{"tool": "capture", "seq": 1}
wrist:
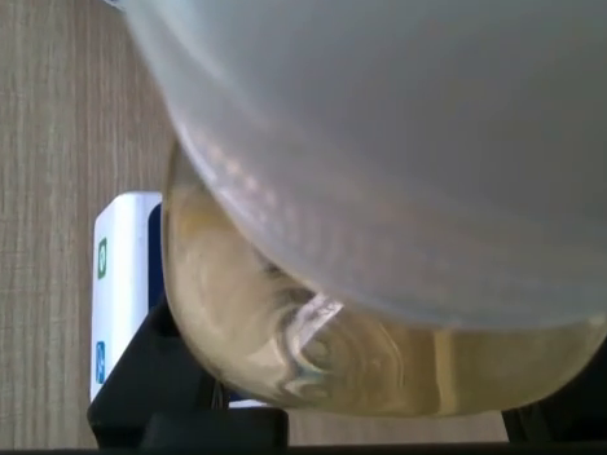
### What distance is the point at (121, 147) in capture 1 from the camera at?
About 21.4 cm.

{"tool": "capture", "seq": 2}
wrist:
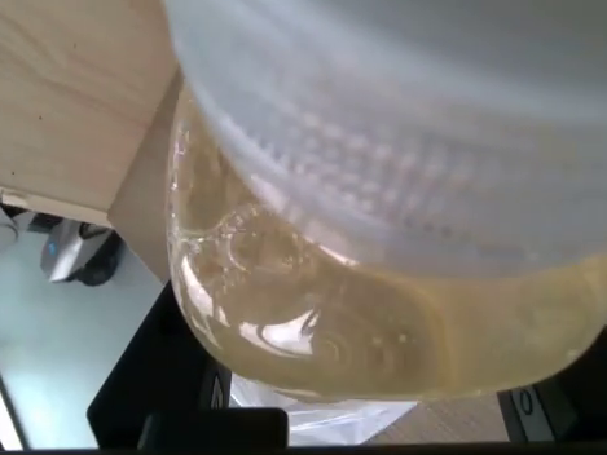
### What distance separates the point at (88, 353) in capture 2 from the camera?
About 164.8 cm.

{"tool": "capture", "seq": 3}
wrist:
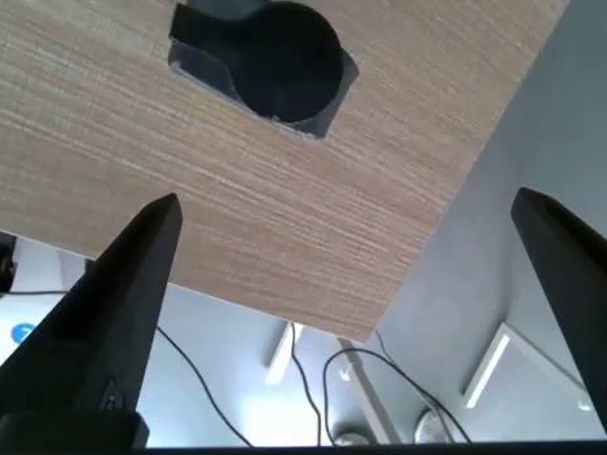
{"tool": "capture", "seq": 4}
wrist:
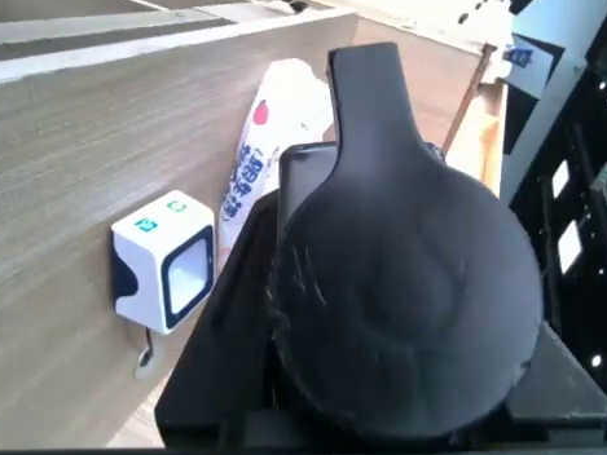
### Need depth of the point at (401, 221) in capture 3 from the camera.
About 30.3 cm.

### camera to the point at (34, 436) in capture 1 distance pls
About 16.7 cm.

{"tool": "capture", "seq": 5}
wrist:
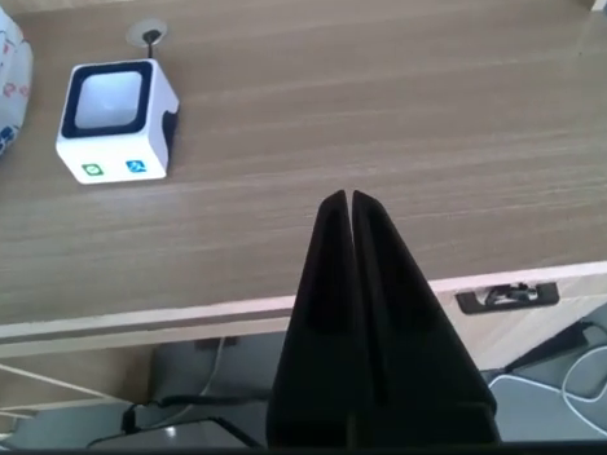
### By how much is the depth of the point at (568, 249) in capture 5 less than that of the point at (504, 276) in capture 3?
86.3 cm.

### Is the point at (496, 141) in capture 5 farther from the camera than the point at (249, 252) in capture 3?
Yes.

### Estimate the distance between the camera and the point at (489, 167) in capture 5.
About 39.1 cm.

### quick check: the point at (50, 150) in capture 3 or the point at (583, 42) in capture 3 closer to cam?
The point at (50, 150) in capture 3.

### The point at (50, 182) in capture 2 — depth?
About 46.9 cm.

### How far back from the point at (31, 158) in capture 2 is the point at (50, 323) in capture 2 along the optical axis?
About 140.5 cm.

